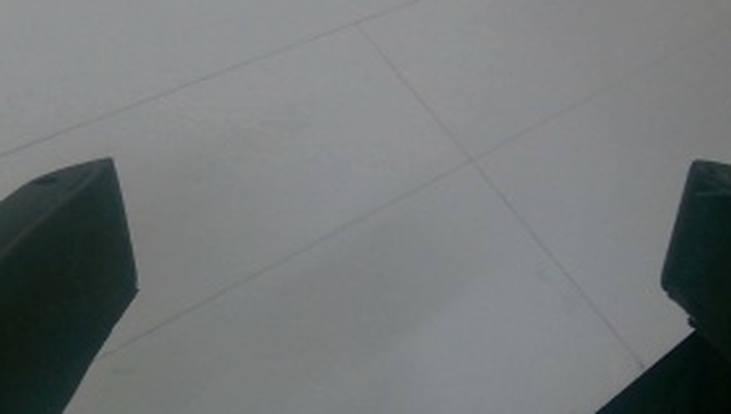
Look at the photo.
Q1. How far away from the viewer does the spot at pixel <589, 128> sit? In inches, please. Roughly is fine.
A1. Its depth is about 11 in.

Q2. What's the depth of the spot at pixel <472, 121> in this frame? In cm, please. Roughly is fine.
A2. 26 cm from the camera.

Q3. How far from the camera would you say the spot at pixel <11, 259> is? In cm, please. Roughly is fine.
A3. The depth is 6 cm.

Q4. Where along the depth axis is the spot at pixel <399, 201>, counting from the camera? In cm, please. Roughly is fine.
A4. 23 cm.

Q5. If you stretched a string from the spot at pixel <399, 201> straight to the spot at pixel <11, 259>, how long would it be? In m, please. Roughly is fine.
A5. Approximately 0.18 m.

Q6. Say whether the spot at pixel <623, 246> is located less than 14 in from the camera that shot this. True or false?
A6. True.

